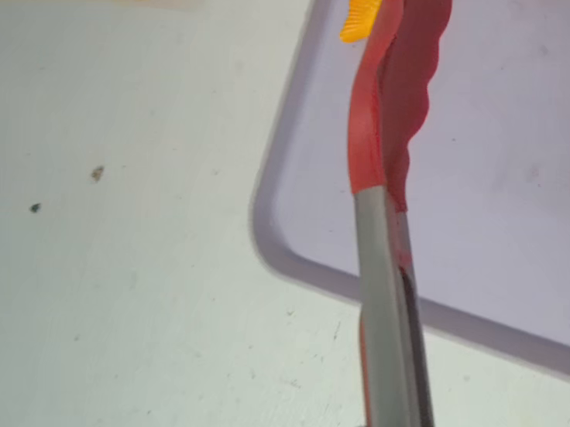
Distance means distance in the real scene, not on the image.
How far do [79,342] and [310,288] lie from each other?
0.513ft

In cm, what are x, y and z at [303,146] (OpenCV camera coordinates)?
(1.2, -3.4, 29.5)

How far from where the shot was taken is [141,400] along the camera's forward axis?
13.17 inches

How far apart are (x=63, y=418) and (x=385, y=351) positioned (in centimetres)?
32.0

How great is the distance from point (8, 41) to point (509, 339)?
0.417 metres

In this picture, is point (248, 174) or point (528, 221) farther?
point (248, 174)

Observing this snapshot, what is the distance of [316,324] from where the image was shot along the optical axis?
27.6 cm

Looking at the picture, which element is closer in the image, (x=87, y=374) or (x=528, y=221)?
(x=528, y=221)

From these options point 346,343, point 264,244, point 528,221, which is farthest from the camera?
point 264,244

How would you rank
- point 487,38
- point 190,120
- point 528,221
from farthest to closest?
point 190,120
point 487,38
point 528,221

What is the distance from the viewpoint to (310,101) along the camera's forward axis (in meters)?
0.297

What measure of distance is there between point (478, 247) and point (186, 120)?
0.198 metres

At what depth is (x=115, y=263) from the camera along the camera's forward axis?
1.187 feet

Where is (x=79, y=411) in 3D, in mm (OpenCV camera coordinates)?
(-106, 101, 359)

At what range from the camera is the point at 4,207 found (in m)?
0.427

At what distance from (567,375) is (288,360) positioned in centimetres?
13.8

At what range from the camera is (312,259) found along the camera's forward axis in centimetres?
28.2

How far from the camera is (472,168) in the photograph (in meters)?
0.235

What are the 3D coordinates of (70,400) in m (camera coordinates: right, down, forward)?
(-0.112, 0.096, 0.364)

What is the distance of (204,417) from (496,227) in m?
0.179

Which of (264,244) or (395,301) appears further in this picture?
(264,244)

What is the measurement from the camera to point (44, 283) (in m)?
0.393

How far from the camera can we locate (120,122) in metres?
0.379
